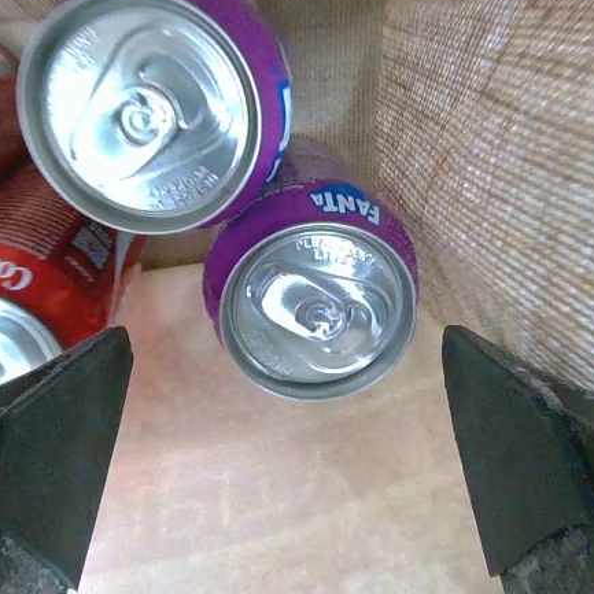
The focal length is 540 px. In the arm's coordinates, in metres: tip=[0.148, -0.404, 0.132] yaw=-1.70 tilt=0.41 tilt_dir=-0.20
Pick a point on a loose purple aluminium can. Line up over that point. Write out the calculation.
Loose purple aluminium can: at (318, 306)
Spot straight below the gripper: (283, 332)
Error right in the image ≈ 0.008 m
Error up in the image ≈ 0.013 m
Image right, in the arm's axes = (cos(yaw), sin(yaw)) = (cos(-1.70), sin(-1.70)) = (-0.129, -0.992)
Image up, in the arm's axes = (-sin(yaw), cos(yaw)) = (0.992, -0.129)
Move = error right × image right + error up × image up = 0.008 × (-0.129, -0.992) + 0.013 × (0.992, -0.129) = (0.012, -0.010) m
Target = tip + move = (0.148, -0.404) + (0.012, -0.010) = (0.160, -0.414) m
Distance to move = √(0.012² + (-0.010)²) = 0.016 m
Lined up already (within 0.02 m)? 0.016 < 0.02, so yes
